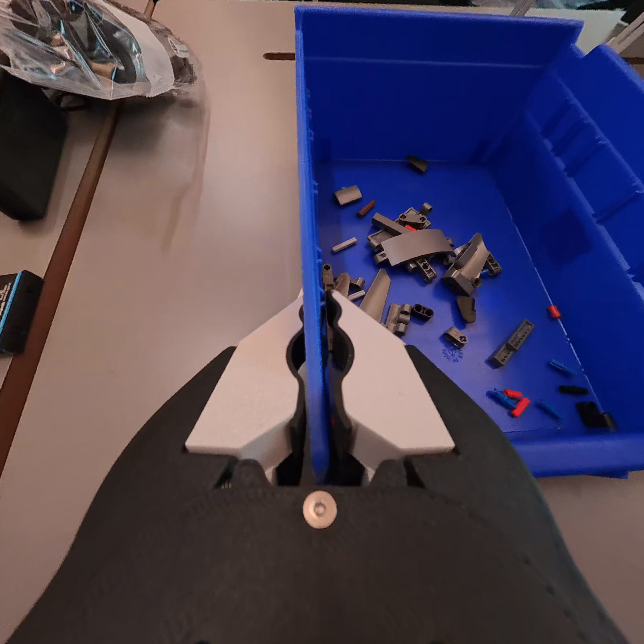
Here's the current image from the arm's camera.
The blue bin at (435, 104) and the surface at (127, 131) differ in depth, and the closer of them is the blue bin at (435, 104).
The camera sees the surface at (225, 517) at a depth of 0.048 m.
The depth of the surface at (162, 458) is 0.061 m.
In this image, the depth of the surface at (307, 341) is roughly 0.089 m.
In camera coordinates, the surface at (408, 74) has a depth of 0.216 m.
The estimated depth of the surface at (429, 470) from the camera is 0.059 m.
